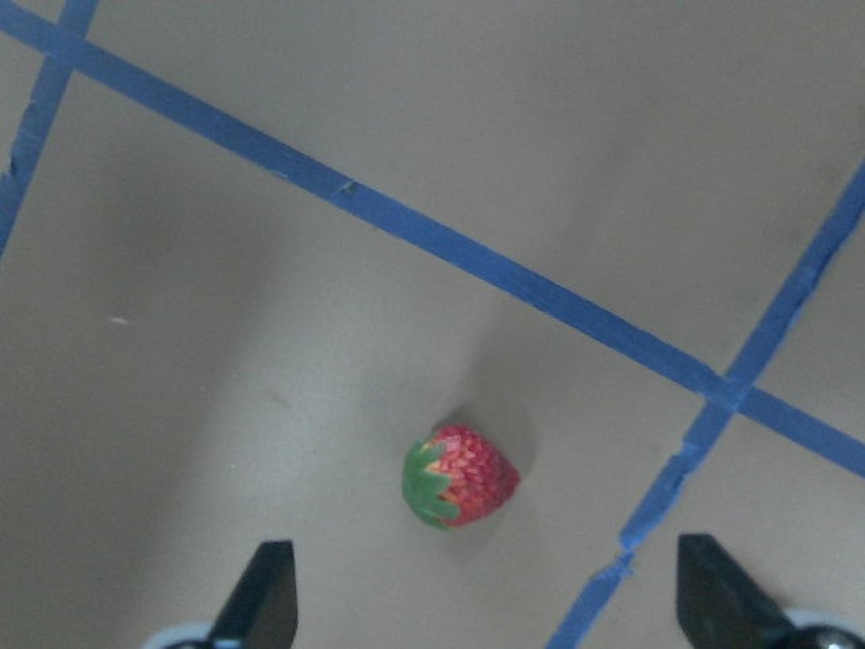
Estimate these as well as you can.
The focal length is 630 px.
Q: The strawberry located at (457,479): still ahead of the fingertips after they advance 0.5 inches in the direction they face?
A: yes
